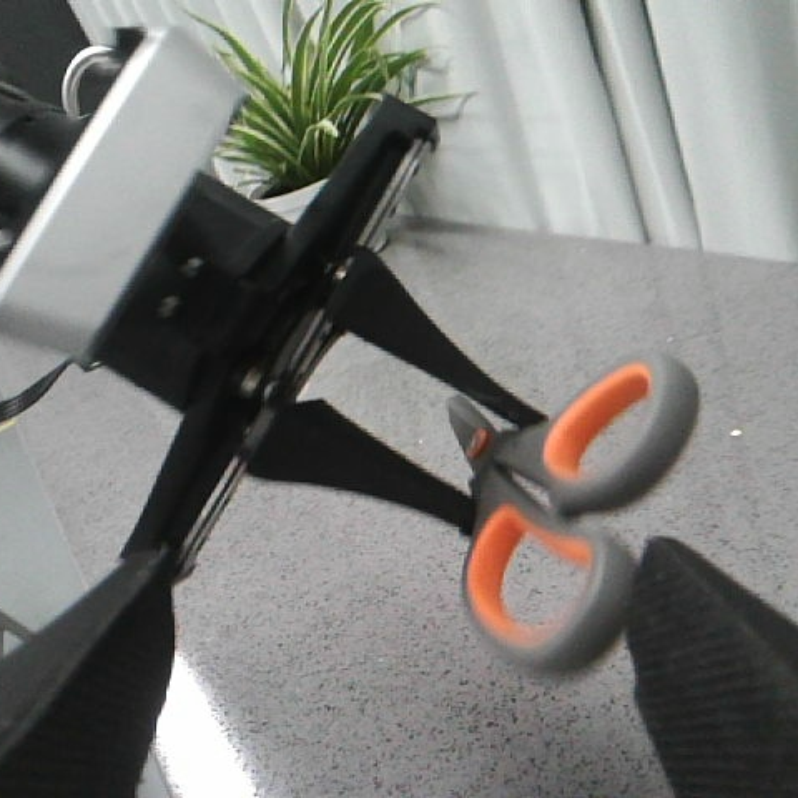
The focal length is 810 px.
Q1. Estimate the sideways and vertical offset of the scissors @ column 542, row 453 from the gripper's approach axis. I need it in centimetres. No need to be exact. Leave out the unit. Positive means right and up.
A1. (4, -2)

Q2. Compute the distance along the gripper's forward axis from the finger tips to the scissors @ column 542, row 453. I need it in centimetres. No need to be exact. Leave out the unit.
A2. 9

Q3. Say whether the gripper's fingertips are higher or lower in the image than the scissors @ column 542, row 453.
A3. lower

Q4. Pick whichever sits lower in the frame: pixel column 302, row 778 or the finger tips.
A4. pixel column 302, row 778

